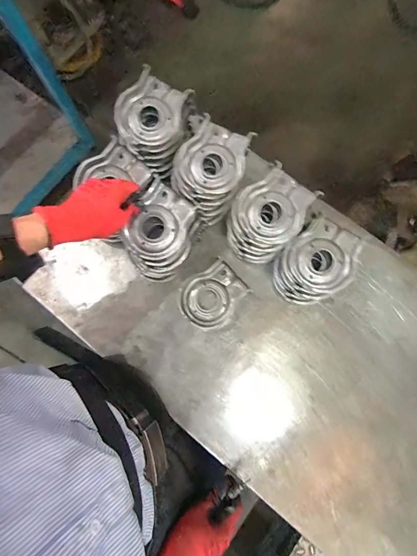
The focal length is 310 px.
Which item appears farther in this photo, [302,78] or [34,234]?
[302,78]

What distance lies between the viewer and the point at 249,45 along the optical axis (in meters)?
1.76

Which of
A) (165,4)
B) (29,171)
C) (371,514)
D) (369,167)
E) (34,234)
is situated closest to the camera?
(34,234)

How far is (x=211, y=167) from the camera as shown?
21.32 inches

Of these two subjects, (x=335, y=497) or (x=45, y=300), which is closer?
(x=335, y=497)

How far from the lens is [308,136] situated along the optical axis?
1.85 m

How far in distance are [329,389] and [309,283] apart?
0.659 feet

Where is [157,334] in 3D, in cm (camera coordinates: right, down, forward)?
(-9.4, 10.4, 56.3)

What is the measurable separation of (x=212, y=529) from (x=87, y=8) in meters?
2.02

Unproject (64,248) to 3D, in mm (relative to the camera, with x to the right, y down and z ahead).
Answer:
(-280, -57, 609)

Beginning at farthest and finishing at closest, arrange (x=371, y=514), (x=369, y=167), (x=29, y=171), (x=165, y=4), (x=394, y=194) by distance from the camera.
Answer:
(x=165, y=4), (x=369, y=167), (x=29, y=171), (x=394, y=194), (x=371, y=514)

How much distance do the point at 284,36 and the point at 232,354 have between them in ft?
6.26

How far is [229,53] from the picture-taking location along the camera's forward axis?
5.872 feet

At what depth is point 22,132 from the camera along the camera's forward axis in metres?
1.31

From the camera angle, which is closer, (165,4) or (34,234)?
(34,234)

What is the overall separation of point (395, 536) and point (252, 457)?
250 mm

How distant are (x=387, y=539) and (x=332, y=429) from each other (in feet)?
0.58

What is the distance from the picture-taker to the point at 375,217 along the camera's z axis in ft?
4.02

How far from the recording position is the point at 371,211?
1236 millimetres

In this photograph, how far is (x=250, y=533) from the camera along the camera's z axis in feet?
3.52

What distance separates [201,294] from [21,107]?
4.329 feet

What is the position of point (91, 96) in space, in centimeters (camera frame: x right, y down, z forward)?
(-62.7, -97.0, 168.9)

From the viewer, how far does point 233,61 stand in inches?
70.94
